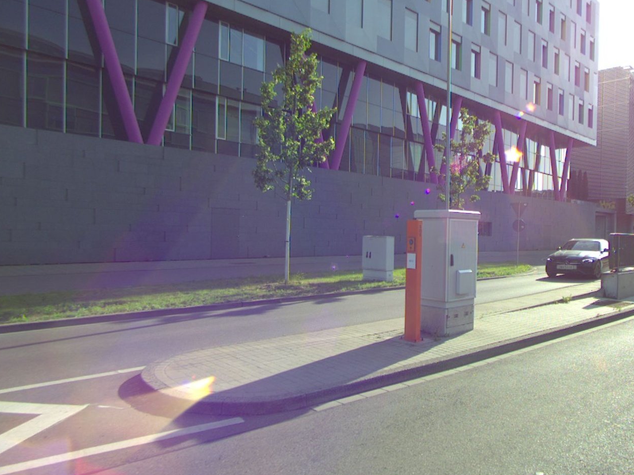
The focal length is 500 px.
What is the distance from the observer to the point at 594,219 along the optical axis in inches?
2191

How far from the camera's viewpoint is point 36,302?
34.9ft

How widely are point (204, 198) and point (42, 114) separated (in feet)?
23.1

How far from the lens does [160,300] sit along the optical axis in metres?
10.8

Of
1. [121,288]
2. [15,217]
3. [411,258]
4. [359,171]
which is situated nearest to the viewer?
[411,258]

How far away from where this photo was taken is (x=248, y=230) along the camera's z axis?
1010 inches

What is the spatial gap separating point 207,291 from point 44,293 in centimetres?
348

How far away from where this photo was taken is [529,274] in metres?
18.8

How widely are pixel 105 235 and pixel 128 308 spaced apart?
12488 mm

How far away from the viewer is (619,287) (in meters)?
12.4

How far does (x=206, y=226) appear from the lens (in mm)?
24150

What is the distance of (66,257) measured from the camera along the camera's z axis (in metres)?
20.4

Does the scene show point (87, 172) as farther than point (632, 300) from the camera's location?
Yes

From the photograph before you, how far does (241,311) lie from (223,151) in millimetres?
17031

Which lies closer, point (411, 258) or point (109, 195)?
point (411, 258)

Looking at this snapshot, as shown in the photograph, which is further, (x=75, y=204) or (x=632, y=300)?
(x=75, y=204)

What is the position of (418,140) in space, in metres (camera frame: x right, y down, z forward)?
(7.44, -6.87, 36.18)

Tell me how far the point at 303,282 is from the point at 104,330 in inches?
271

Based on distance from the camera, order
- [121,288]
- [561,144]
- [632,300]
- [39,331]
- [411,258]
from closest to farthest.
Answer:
1. [411,258]
2. [39,331]
3. [632,300]
4. [121,288]
5. [561,144]

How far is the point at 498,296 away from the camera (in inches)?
473

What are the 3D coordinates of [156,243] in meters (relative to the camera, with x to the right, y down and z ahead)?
(-6.97, 0.25, 22.64)

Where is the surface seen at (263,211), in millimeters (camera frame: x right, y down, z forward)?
(-2700, -1285, 26189)

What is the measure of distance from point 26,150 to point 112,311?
1292 cm
